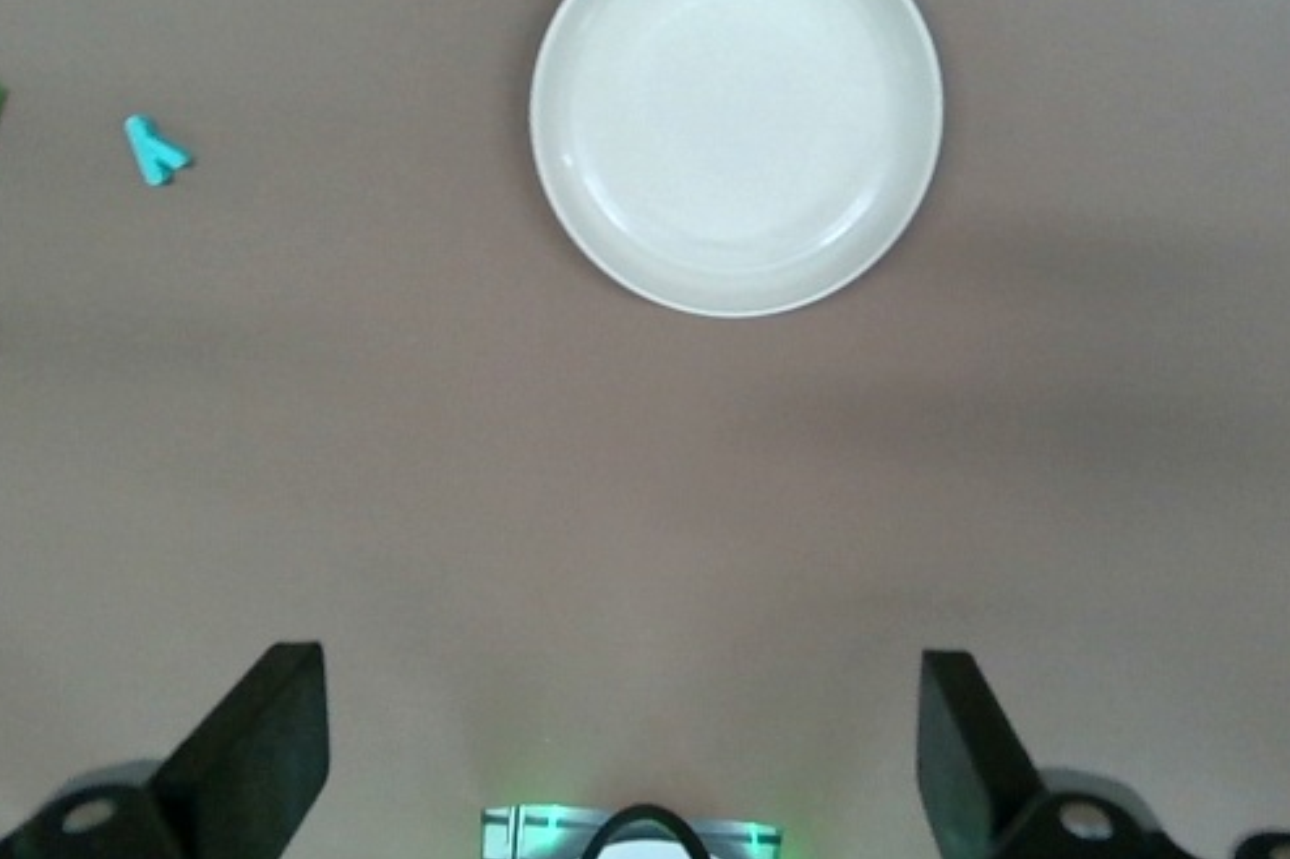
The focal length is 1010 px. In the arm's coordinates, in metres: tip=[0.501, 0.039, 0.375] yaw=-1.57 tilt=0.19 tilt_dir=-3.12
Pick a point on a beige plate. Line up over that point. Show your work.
Beige plate: pixel (737, 110)
Going straight down, the gripper lands at: (667, 201)
Offset right in the image ≈ 0.036 m
Offset up in the image ≈ 0.046 m
Image right, in the arm's axes = (cos(yaw), sin(yaw)) = (cos(-1.57), sin(-1.57)) = (0.001, -1.000)
Image up, in the arm's axes = (-sin(yaw), cos(yaw)) = (1.000, 0.001)
Move = offset right × image right + offset up × image up = 0.036 × (0.001, -1.000) + 0.046 × (1.000, 0.001) = (0.046, -0.036) m
New position = tip + move = (0.501, 0.039) + (0.046, -0.036) = (0.547, 0.003) m
Distance to move = √(0.046² + (-0.036)²) = 0.058 m
Lined up to begin with (within 0.02 m)? 0.058 ≥ 0.02, so no
